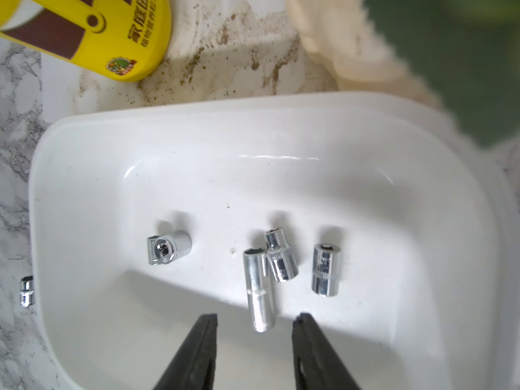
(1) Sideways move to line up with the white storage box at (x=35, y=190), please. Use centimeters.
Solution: 14 to the left
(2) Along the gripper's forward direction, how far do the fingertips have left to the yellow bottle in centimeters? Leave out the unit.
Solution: 7
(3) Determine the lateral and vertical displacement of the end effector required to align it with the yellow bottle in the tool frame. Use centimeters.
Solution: 9 to the left, 11 up
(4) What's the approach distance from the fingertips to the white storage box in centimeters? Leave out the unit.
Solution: 8
